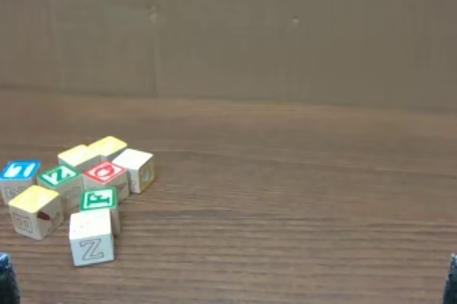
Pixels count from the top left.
Straight-line range from the fingertips to the yellow block at x=36, y=195: 0.330 metres.
Right now, the green-faced block at x=97, y=199 is 0.302 metres from the gripper tips.
